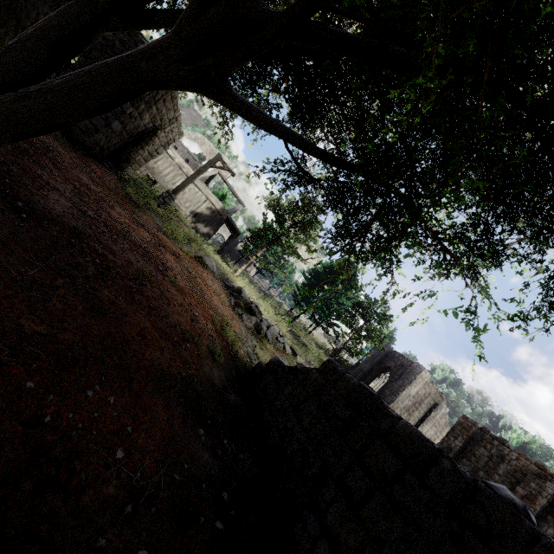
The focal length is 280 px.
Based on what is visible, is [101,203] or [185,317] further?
[101,203]

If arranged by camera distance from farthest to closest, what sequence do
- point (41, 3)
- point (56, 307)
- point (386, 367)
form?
point (386, 367), point (41, 3), point (56, 307)

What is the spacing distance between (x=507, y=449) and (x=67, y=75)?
2784 centimetres

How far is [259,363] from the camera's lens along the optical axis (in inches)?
326

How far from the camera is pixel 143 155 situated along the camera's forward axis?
15.1 m

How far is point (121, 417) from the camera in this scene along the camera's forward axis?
3.39 m

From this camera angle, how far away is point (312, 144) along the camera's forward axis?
3871 mm

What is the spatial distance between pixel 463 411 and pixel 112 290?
89.8 meters

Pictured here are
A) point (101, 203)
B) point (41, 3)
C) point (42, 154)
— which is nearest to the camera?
point (41, 3)

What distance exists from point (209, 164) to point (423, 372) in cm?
2599

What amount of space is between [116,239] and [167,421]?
4907mm

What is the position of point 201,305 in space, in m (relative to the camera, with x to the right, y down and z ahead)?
(-2.34, 0.89, 8.55)

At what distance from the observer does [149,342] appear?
4887 millimetres

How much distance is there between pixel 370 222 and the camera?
2.69 m

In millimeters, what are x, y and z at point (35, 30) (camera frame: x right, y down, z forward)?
(-2415, -2467, 2775)

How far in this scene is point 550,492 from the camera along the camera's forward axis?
1606cm

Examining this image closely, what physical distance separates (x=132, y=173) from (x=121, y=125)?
17.1 ft

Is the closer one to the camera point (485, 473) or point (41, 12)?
point (41, 12)

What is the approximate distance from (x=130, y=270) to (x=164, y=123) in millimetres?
10746

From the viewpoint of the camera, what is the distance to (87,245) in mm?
5582

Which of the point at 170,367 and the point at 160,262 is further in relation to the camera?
the point at 160,262

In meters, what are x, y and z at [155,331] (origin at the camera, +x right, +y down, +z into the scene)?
(-2.34, 1.06, 5.33)

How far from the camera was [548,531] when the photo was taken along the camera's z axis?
603 inches
